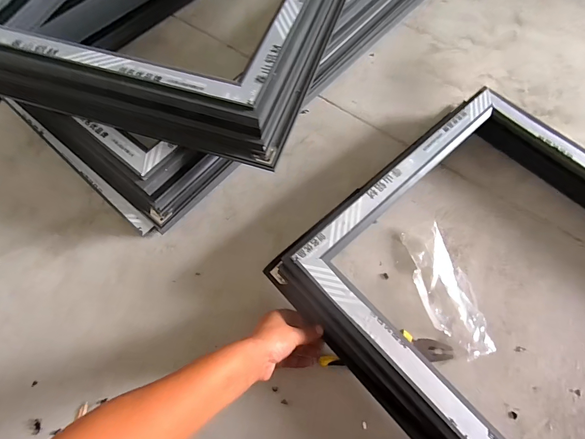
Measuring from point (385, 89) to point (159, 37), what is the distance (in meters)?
0.536

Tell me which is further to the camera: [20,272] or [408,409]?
[20,272]

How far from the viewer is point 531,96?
0.700m

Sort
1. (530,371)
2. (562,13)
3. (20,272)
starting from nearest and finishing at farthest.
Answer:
(530,371) < (20,272) < (562,13)

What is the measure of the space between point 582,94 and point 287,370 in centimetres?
83.1

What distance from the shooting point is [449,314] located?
510 mm

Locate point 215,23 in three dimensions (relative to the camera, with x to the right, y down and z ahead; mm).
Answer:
(-185, -472, 784)

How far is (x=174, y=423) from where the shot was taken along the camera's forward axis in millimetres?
308

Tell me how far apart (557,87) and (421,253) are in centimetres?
53.5

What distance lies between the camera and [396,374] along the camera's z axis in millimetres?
399

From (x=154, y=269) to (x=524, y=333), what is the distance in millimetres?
600

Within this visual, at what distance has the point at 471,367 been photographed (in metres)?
0.483

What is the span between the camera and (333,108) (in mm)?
698

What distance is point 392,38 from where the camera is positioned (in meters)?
0.777

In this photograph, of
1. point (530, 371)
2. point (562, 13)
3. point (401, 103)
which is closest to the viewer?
point (530, 371)

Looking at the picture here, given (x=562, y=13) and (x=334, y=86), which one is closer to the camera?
(x=334, y=86)

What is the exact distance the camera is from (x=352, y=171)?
0.623 meters

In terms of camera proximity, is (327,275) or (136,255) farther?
(136,255)

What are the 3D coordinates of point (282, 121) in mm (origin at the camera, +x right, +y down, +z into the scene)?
(-15, -142, 472)

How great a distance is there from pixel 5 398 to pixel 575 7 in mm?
1398

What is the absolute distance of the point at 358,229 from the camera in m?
0.479

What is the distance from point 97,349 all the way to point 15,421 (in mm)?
130

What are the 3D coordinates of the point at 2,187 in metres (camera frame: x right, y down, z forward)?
(-0.558, -0.062, 0.628)
